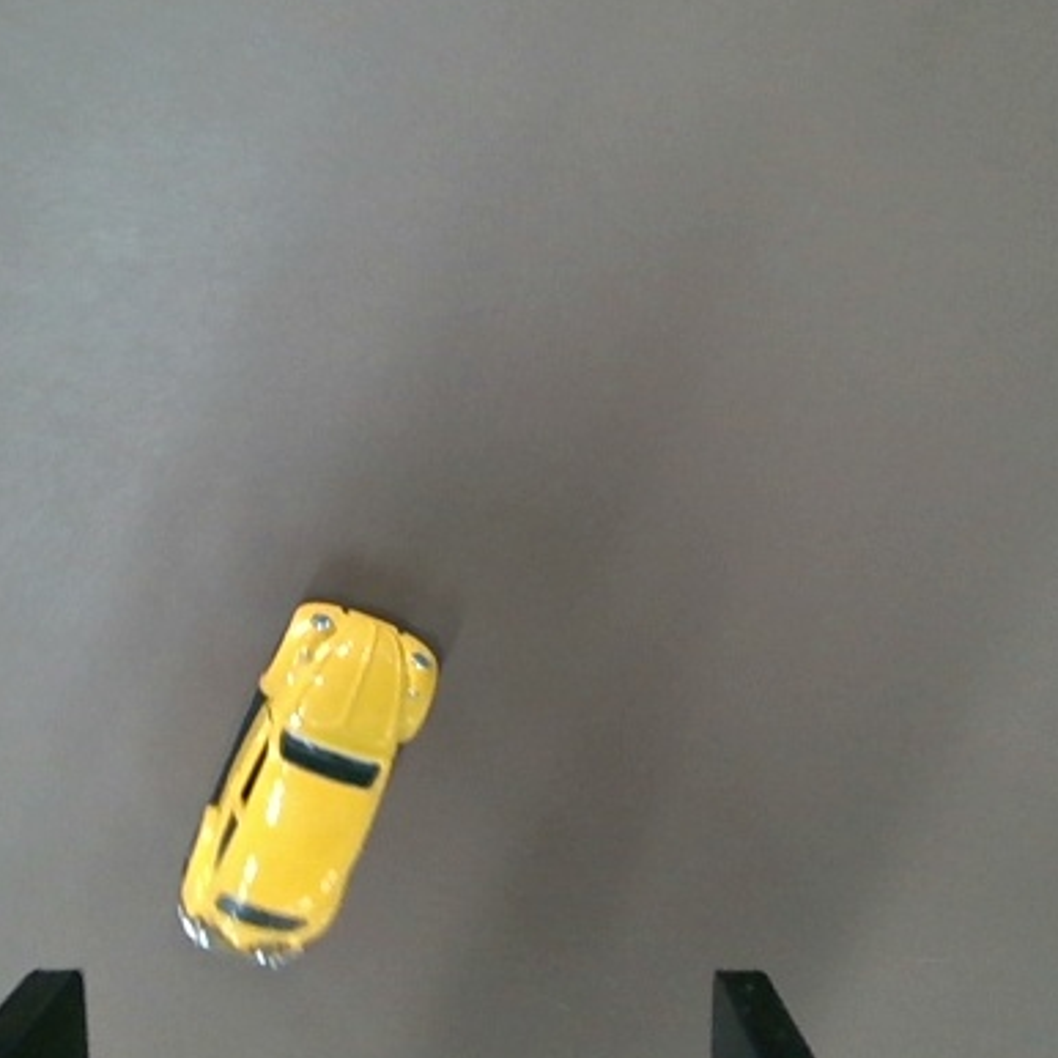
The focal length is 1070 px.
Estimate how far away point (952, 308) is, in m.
0.337
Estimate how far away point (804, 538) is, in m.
0.342
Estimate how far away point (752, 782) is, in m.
0.355
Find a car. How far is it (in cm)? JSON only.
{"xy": [305, 779], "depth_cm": 29.8}
